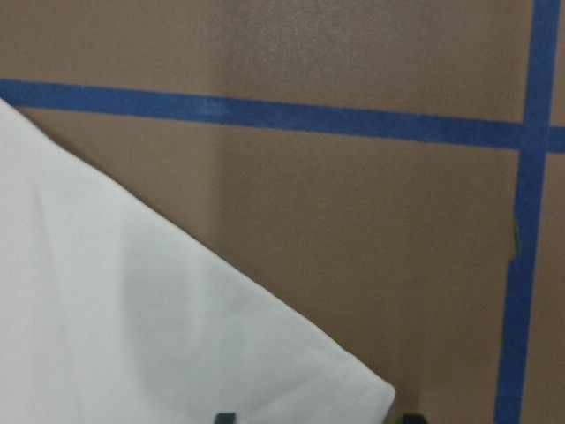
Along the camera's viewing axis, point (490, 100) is 151 mm out.
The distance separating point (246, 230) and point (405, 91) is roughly 78 mm.
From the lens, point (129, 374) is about 152 mm away.
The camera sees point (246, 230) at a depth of 153 mm.
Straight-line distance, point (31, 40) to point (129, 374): 131 mm.
